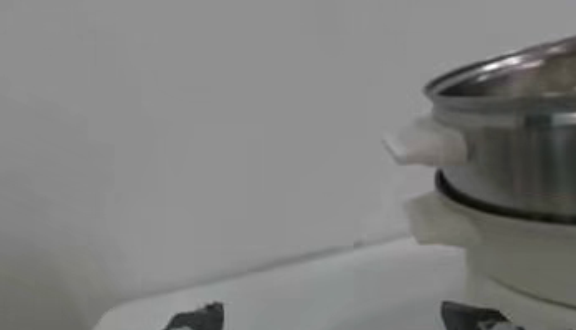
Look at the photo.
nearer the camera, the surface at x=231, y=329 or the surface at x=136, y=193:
The surface at x=231, y=329
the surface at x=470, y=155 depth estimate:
13.4 inches
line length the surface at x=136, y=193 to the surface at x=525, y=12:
21.2 inches
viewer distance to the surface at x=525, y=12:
26.2 inches
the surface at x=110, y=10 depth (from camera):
26.5 inches
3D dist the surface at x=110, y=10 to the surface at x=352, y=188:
14.7 inches
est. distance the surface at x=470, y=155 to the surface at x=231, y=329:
14.0 inches
